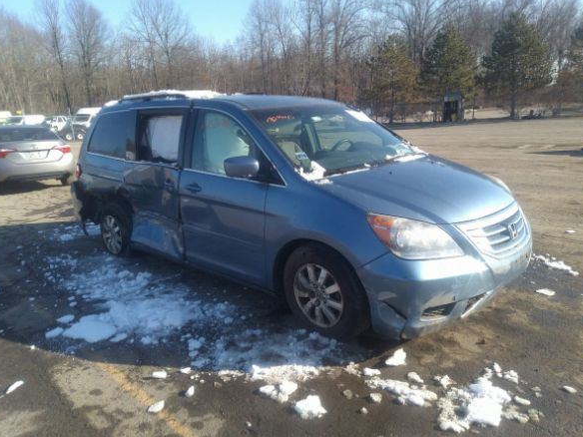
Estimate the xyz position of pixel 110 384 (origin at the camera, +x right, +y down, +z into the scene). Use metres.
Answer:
(-1.24, 1.13, 3.14)

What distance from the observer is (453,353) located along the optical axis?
3.33m

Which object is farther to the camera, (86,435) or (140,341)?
(140,341)

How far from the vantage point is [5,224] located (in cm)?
777

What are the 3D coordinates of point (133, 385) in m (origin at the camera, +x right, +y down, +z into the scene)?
(-1.07, 1.13, 3.11)

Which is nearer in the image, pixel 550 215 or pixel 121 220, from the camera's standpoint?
pixel 121 220

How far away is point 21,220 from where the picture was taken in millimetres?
7994

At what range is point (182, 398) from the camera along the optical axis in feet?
9.65

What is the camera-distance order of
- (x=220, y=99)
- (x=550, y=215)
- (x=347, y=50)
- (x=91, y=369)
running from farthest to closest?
(x=347, y=50) → (x=550, y=215) → (x=220, y=99) → (x=91, y=369)

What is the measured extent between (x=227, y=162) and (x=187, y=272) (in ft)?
6.24

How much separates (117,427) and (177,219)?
2.11m

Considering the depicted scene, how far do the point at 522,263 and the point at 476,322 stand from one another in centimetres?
65

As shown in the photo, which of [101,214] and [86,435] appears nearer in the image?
[86,435]

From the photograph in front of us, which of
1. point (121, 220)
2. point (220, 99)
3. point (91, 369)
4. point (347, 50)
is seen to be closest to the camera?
point (91, 369)

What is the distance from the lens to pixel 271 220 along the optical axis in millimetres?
3550

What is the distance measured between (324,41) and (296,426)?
201 feet

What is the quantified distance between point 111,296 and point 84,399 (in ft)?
5.28

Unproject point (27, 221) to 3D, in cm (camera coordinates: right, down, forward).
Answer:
(-453, 6, 788)

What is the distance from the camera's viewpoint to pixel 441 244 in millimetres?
3009

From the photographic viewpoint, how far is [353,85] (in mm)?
57973

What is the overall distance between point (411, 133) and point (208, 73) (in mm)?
36057

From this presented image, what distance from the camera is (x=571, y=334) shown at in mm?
3506

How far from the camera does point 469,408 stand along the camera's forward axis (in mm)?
2716
